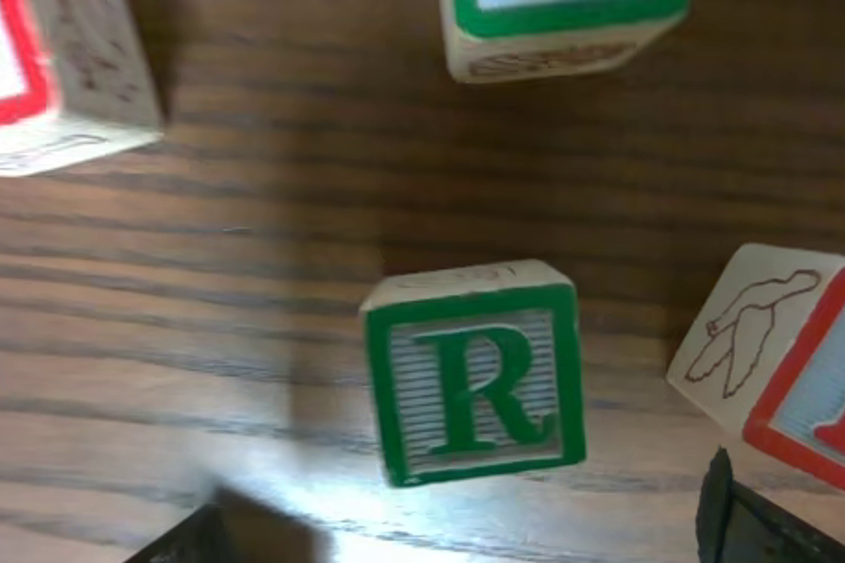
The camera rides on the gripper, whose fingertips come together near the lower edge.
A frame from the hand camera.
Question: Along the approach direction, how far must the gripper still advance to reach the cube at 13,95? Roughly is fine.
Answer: Around 0.01 m forward.

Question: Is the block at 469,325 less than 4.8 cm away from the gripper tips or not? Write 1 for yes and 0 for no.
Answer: 1

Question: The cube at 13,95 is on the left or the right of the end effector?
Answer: Left for the cube at 13,95.

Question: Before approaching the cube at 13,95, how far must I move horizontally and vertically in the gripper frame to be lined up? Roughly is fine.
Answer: It's 0.06 m left and 0.07 m up.

